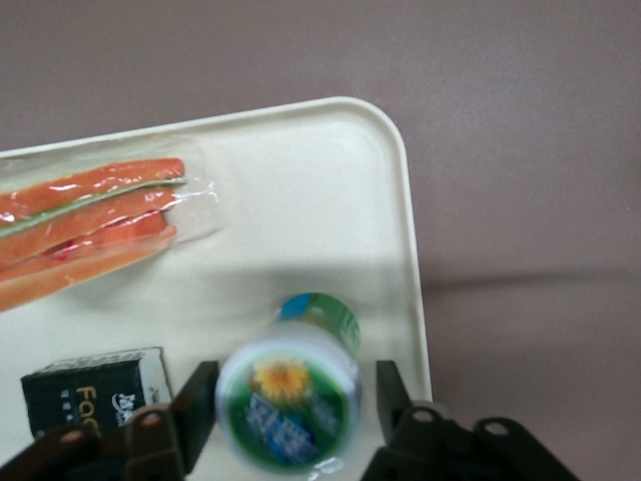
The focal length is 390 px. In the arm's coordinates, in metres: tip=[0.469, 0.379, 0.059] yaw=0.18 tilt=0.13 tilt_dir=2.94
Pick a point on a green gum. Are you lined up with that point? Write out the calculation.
Green gum: pixel (288, 411)
Spot straight below the gripper: (300, 373)
Error right in the image ≈ -0.001 m
Error up in the image ≈ -0.006 m
Image right, in the arm's axes = (cos(yaw), sin(yaw)) = (cos(0.18), sin(0.18)) = (0.984, 0.179)
Image up, in the arm's axes = (-sin(yaw), cos(yaw)) = (-0.179, 0.984)
Move = error right × image right + error up × image up = -0.001 × (0.984, 0.179) + (-0.006) × (-0.179, 0.984) = (0.000, -0.006) m
New position = tip + move = (0.469, 0.379) + (0.000, -0.006) = (0.469, 0.373) m
Distance to move = √(0.000² + (-0.006)²) = 0.006 m
Lined up (within 0.02 m)? 0.006 < 0.02, so yes
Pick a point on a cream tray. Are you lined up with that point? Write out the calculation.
Cream tray: pixel (301, 191)
Spot straight below the gripper: (300, 373)
Error right in the image ≈ -0.010 m
Error up in the image ≈ 0.076 m
Image right, in the arm's axes = (cos(yaw), sin(yaw)) = (cos(0.18), sin(0.18)) = (0.984, 0.179)
Image up, in the arm's axes = (-sin(yaw), cos(yaw)) = (-0.179, 0.984)
Move = error right × image right + error up × image up = -0.010 × (0.984, 0.179) + 0.076 × (-0.179, 0.984) = (-0.023, 0.073) m
New position = tip + move = (0.469, 0.379) + (-0.023, 0.073) = (0.446, 0.452) m
Distance to move = √((-0.023)² + 0.073²) = 0.077 m
Lined up (within 0.02 m)? 0.077 ≥ 0.02, so no
